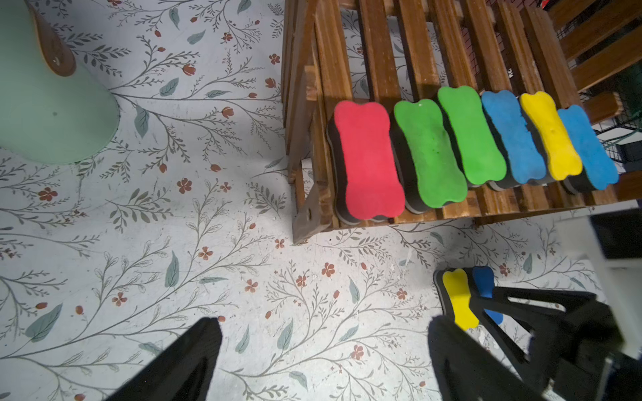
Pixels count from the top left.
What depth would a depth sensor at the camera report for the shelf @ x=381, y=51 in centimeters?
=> It's about 18.2 centimeters away.
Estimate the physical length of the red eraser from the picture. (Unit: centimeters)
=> It's 6.5 centimeters long.
